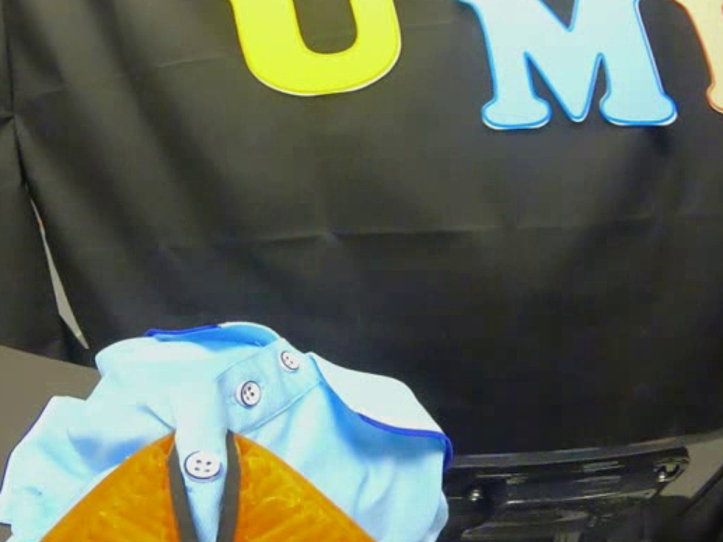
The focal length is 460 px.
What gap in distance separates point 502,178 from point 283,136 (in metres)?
0.381

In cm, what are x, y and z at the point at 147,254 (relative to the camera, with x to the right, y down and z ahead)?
(-41.6, -3.7, 83.0)

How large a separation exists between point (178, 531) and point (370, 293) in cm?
76.2

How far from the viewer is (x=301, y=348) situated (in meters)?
0.904

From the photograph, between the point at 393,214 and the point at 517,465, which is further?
the point at 393,214

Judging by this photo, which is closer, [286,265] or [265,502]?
[265,502]

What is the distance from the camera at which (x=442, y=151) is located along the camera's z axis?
0.726 metres

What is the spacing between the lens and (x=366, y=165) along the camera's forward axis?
759mm

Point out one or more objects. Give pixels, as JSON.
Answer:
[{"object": "light blue shirt", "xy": [287, 420]}]

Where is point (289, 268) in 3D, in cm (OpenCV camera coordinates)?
(-13.3, -0.6, 84.4)

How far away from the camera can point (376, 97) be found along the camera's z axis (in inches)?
28.23

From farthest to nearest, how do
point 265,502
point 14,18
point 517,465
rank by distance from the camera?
point 14,18 > point 517,465 > point 265,502

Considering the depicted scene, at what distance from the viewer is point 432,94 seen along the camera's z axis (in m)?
0.698

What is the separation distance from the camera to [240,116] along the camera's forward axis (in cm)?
74.6

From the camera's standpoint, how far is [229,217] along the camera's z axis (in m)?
0.812

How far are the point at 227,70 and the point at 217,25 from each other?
103 millimetres

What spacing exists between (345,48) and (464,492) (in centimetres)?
73.5

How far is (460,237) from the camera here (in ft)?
2.511
